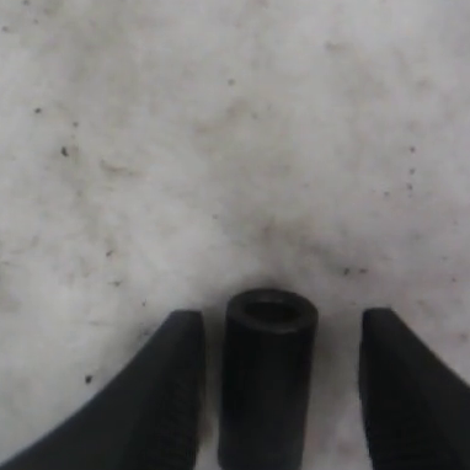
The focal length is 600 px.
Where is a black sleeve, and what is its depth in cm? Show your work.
Position in the image: (265, 384)
Endpoints: (221, 383), (308, 390)
Size in the image = √((308 - 221)² + (390 - 383)²) = 87 px
Physical size ≈ 1.7 cm
Depth = focal length · physical size / size in the image = 600 · 1.7 / 87 = 11.7 cm
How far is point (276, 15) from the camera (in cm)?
11.4
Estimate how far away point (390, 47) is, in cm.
11.8
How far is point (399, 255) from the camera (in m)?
0.129
